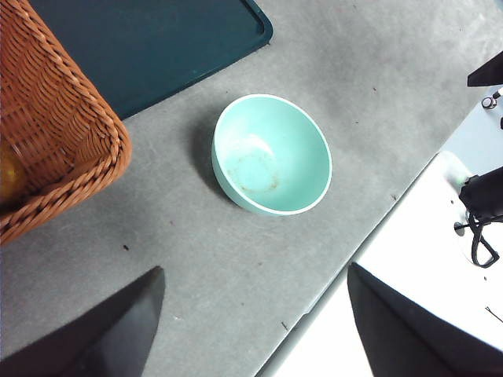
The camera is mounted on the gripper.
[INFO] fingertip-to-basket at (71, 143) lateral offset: 0.149 meters left.
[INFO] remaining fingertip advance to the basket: 0.175 meters.
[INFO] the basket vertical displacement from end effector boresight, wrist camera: 0.005 meters up.
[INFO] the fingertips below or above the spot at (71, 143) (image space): Below.
